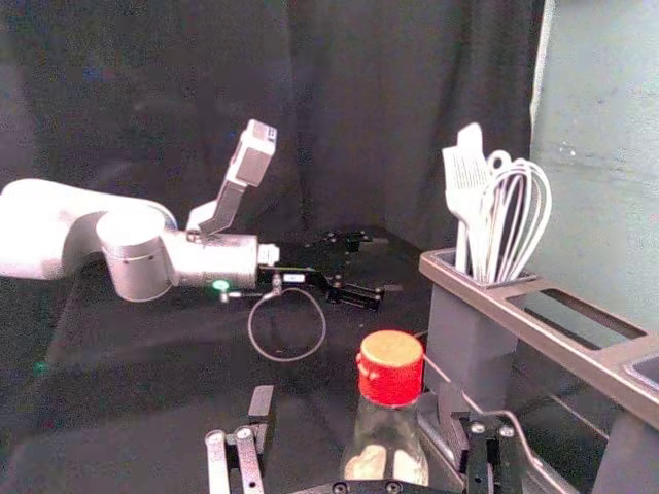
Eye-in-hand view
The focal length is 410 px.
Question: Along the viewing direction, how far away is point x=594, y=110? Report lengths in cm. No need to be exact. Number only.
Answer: 74

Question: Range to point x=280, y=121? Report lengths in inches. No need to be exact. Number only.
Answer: 31

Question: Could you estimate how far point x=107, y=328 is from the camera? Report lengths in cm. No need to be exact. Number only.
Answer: 51

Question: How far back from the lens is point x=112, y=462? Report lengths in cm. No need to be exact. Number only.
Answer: 33

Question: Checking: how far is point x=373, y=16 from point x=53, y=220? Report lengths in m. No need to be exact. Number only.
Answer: 0.66

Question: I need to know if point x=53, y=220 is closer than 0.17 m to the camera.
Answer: nope

